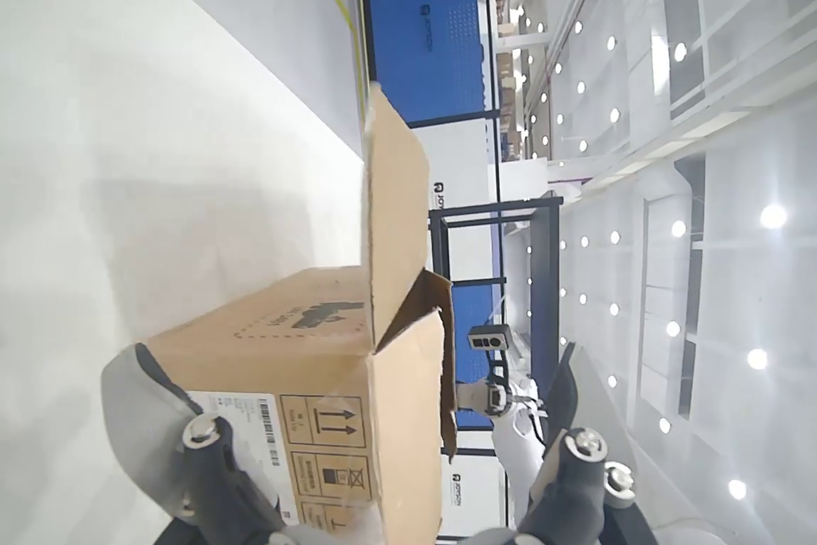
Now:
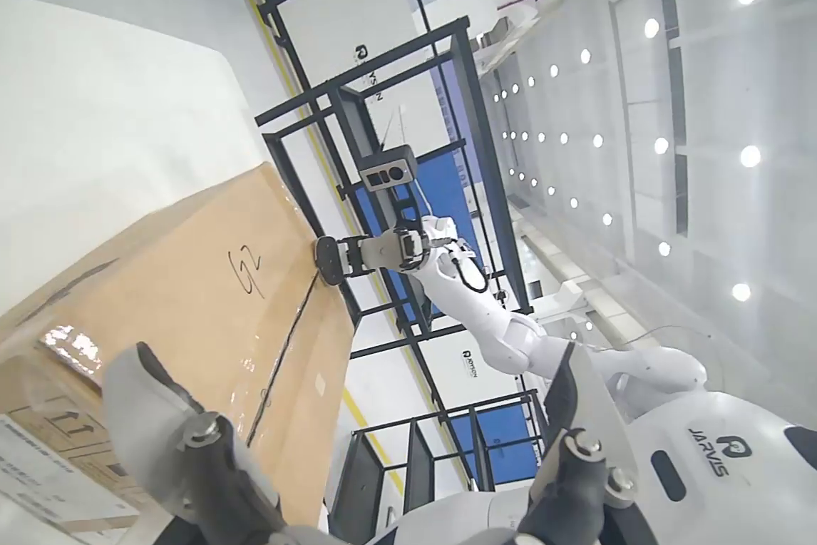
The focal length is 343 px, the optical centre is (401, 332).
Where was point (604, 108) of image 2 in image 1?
[624, 283]
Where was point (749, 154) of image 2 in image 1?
[756, 357]
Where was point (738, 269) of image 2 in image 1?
[733, 464]
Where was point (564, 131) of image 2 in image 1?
[584, 293]
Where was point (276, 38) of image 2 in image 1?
hidden
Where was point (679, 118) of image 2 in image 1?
[693, 309]
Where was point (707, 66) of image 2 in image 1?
[725, 272]
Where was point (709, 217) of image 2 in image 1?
[712, 405]
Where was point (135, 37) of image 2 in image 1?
[325, 137]
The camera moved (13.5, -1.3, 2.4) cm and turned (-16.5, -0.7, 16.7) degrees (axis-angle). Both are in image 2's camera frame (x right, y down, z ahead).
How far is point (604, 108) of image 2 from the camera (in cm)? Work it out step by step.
Match in image 1: (624, 283)
Lens distortion: too large to triangulate
Depth by eye ≈ 468.1 cm
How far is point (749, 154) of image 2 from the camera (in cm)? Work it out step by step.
Match in image 1: (756, 357)
Lens distortion: too large to triangulate
Depth by eye ≈ 323.2 cm
